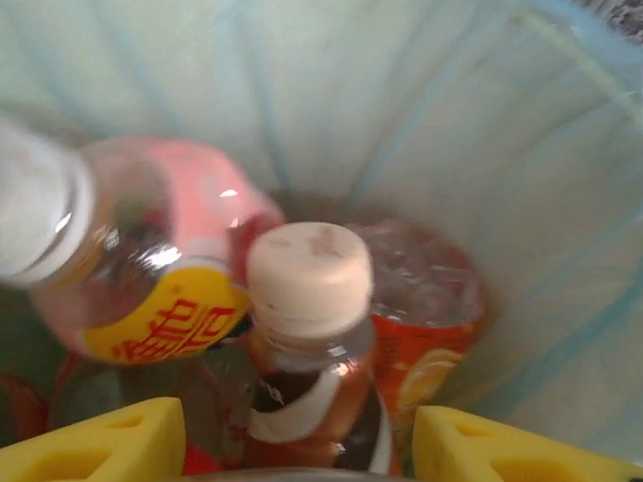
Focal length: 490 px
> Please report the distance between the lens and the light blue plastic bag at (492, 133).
~17 centimetres
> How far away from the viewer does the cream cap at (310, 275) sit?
~12 centimetres
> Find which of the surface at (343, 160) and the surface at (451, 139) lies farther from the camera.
the surface at (343, 160)
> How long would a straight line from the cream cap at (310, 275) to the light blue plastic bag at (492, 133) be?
~10 centimetres
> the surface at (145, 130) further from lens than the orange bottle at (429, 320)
yes
